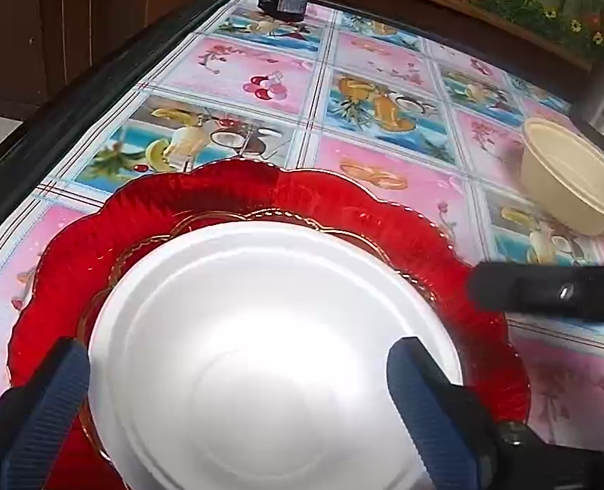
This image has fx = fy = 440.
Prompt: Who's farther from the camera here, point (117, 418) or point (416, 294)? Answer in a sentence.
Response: Looking at point (117, 418) and point (416, 294), the one further back is point (416, 294).

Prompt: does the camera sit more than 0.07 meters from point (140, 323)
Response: Yes.

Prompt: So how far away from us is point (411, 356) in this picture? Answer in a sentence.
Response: The distance between the lens and point (411, 356) is 0.109 meters.

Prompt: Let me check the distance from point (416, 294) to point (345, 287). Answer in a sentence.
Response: The distance of point (416, 294) from point (345, 287) is about 0.030 meters.

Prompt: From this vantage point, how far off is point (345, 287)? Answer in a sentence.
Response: The estimated depth of point (345, 287) from the camera is 0.184 meters.

